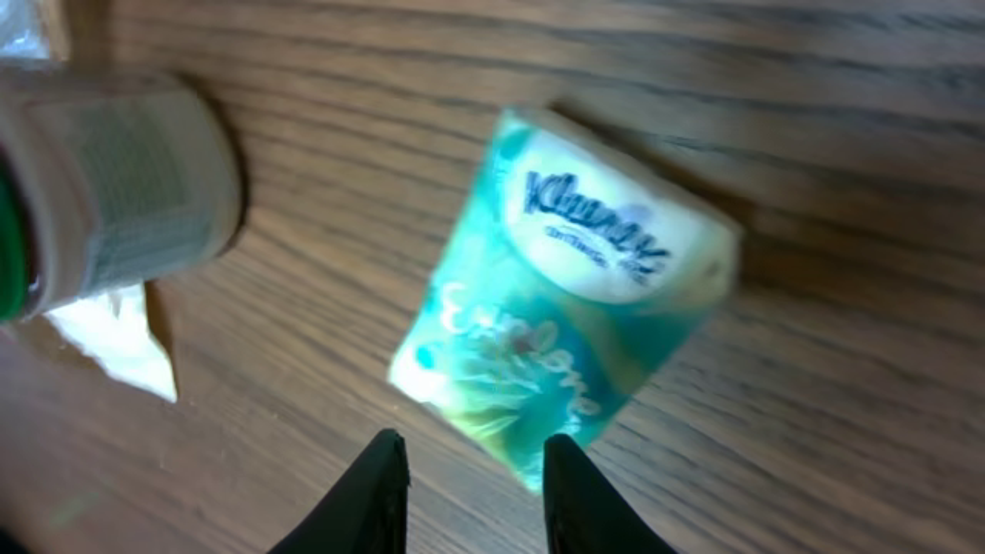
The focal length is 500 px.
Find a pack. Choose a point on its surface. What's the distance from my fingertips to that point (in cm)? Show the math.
Where the fingertips would meet: pixel (487, 458), depth ≈ 9.5 cm
Pack: pixel (562, 293), depth ≈ 9.4 cm
Forward = object depth − fingertip depth = 9.4 − 9.5 = -0.1 cm
Right of the fingertips ≈ 1.4 cm
Down from the fingertips ≈ -3.1 cm
Total distance = √(forward² + right² + down²) = √((-0.1)² + 1.4² + (-3.1)²) = 3.4 cm
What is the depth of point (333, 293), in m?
0.16
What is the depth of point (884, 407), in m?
0.10
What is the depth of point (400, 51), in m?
0.13
